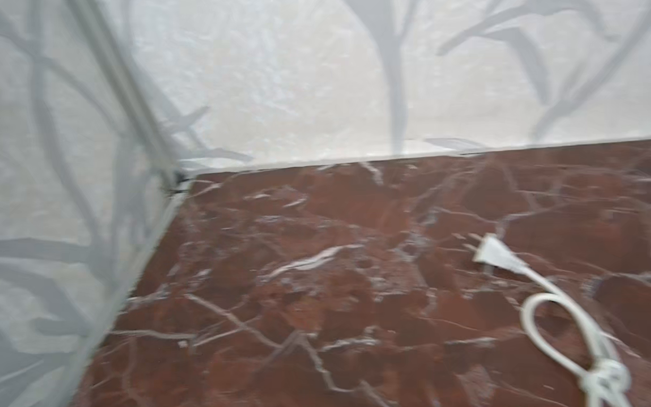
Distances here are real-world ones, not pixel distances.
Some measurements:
**Point [73, 265] from point [138, 210], distance?**
14.2 centimeters

**In this picture, how far from the camera is point [499, 291]?**
35.2 centimeters

**What is the distance between the camera and point [293, 393]?**
31.2 centimeters

**Camera distance of point [138, 210]?**
58.0 centimeters

**Please give distance of point [499, 291] from point [293, 393].**
22.2 centimeters

